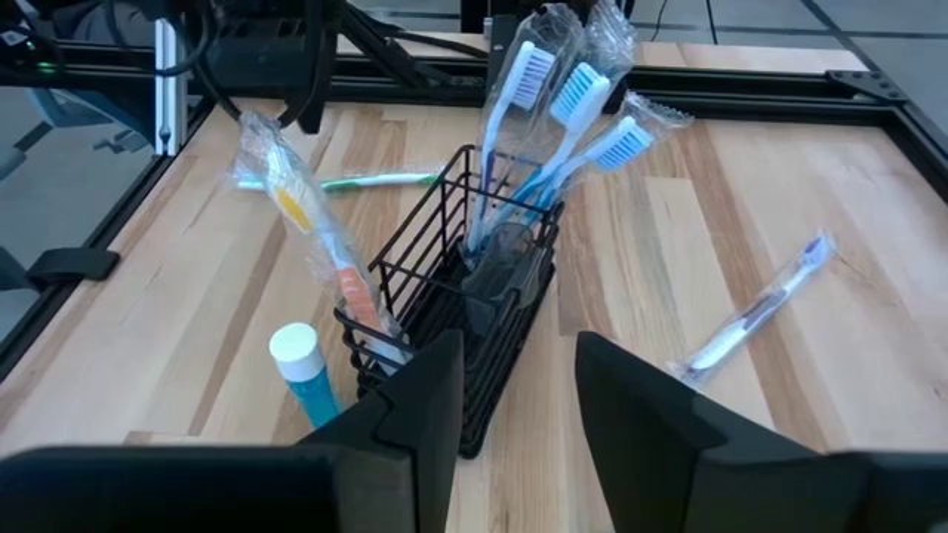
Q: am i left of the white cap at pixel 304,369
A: no
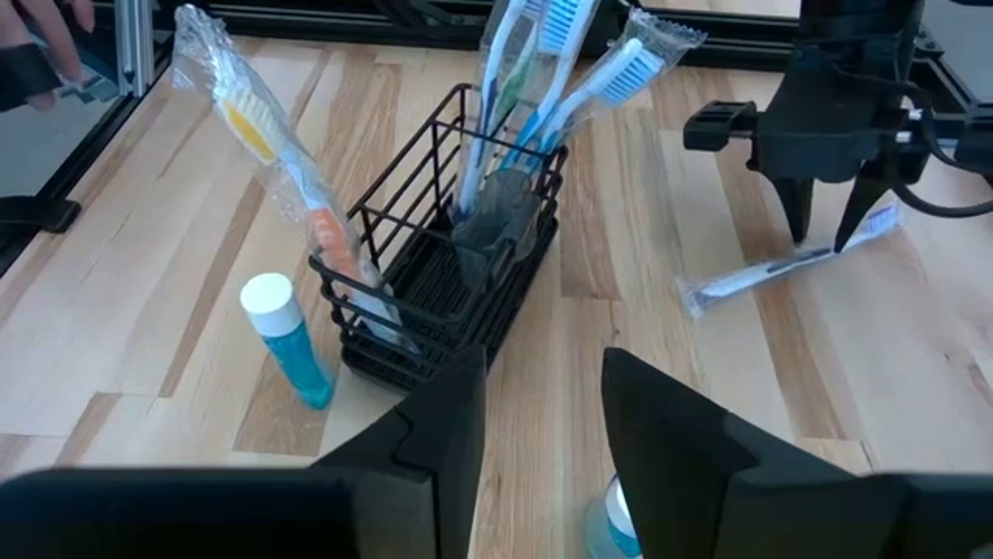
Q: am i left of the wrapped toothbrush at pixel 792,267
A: yes
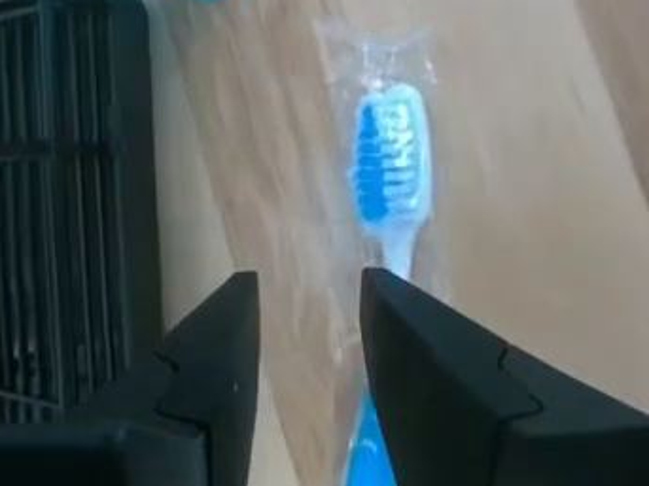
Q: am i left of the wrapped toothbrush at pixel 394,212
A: yes
